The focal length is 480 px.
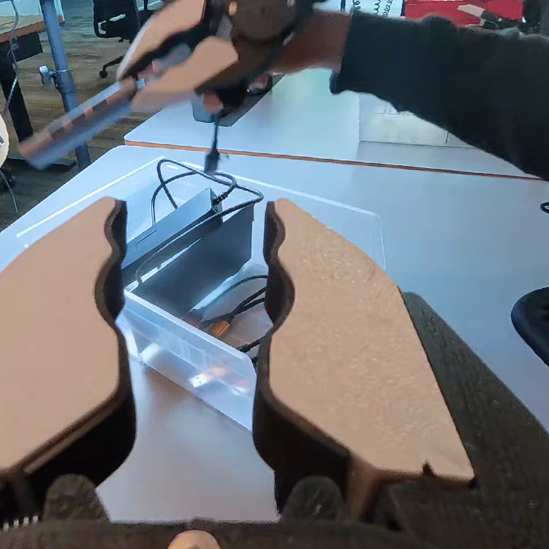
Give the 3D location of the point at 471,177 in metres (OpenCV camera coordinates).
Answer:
(0.272, -0.144, 0.728)

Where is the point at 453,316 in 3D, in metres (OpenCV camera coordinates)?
(0.166, 0.037, 0.503)

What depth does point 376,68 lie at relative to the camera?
0.387 metres

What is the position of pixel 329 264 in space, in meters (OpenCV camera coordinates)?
(0.010, -0.003, 0.103)

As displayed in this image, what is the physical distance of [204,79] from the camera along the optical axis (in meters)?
0.339

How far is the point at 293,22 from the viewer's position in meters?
0.331

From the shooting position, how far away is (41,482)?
0.062 m

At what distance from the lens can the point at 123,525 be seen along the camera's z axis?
2.10 inches

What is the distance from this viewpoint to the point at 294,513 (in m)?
0.062

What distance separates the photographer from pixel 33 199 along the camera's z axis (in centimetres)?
213.2

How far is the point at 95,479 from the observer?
74mm

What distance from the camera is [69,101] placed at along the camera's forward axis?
766 mm
